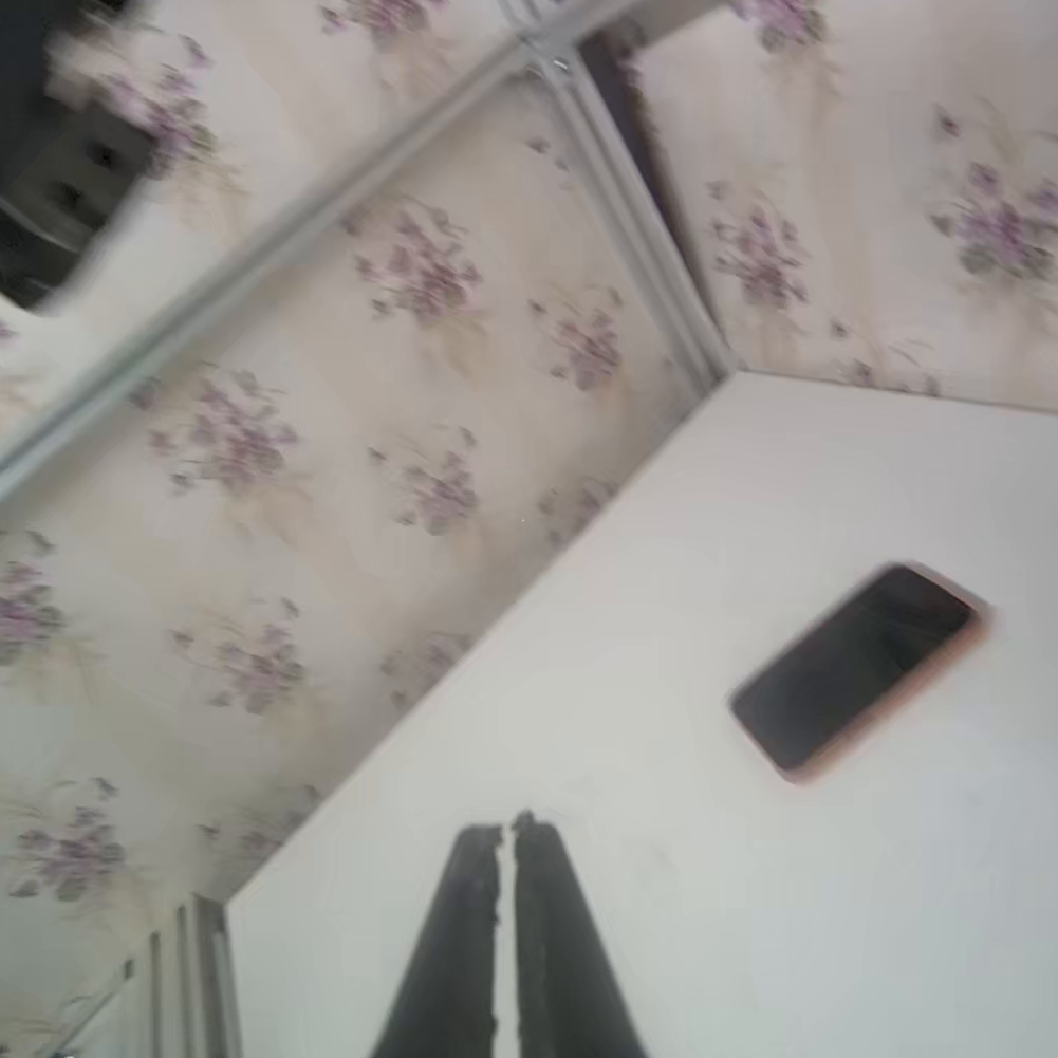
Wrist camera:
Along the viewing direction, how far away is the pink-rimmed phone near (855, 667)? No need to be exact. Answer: The camera is 45 cm from the pink-rimmed phone near (855, 667).
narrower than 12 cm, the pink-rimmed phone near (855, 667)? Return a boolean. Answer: True
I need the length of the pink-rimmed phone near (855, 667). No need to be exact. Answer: Approximately 16 cm.
